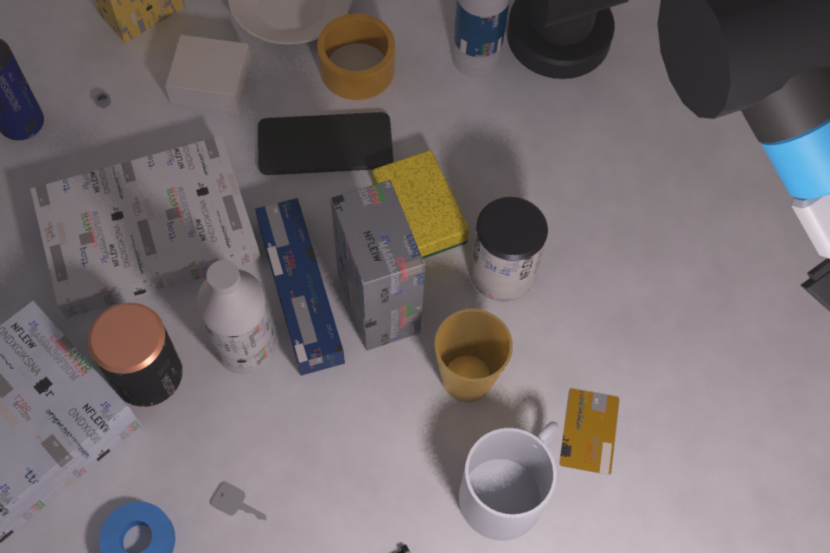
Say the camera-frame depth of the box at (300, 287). 1.168 meters.
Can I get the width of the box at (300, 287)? 0.049 meters.
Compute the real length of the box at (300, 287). 0.194 meters.
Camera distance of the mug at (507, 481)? 1.118 meters.
